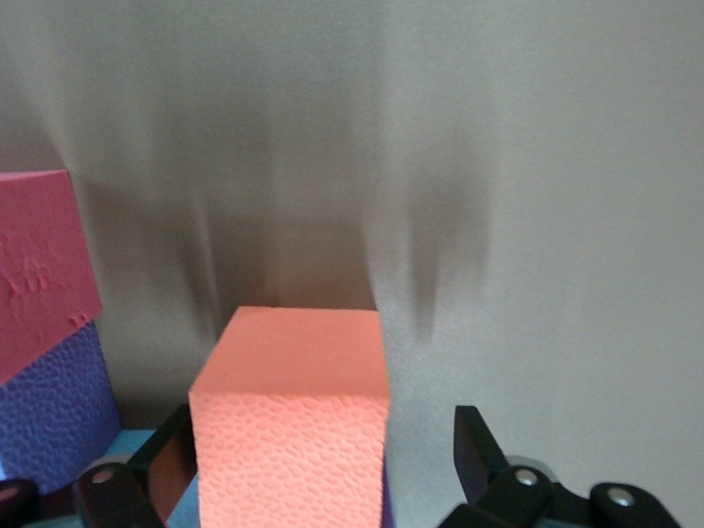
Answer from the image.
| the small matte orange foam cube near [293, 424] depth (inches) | 5 |
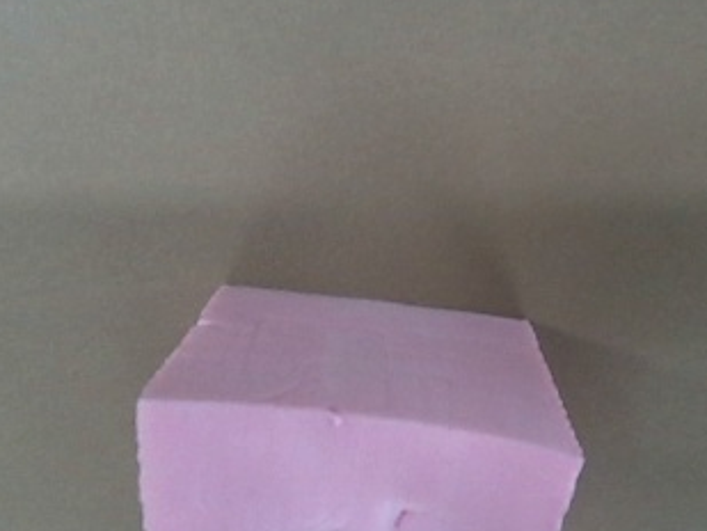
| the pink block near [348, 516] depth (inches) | 5 |
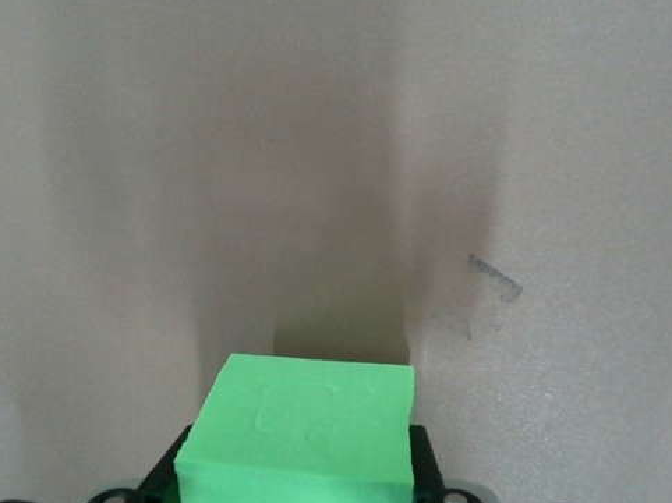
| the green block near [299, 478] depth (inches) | 5 |
